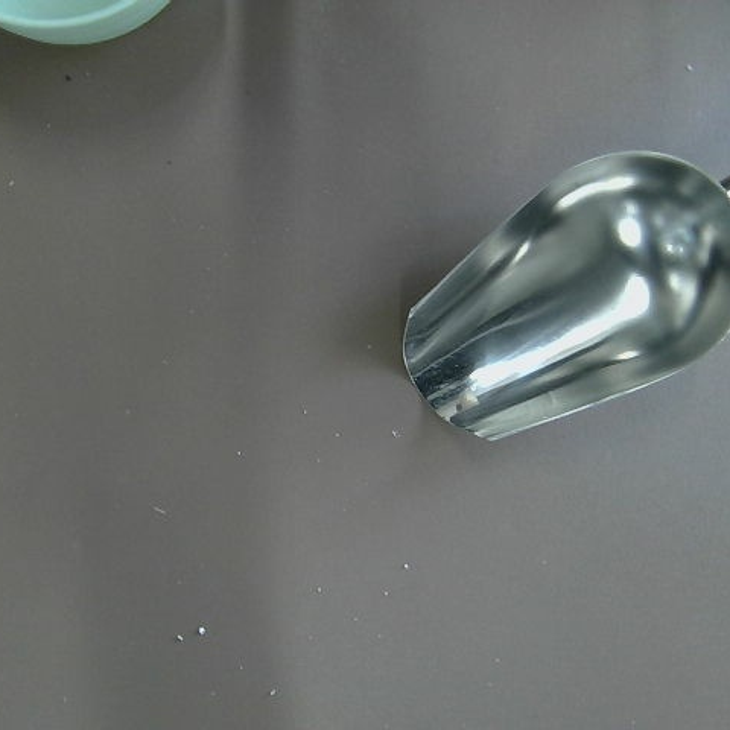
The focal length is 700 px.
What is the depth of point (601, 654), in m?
0.332
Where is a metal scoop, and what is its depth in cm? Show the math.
Location: (610, 282)
Endpoints: (563, 173), (641, 386)
Size in pixels = √((641 - 563)² + (386 - 173)²) = 227 px
True size ≈ 10.1 cm
Distance = focal length · true size / size in pixels = 700 · 10.1 / 227 = 31.1 cm
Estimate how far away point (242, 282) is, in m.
0.340
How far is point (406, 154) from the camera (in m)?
0.339
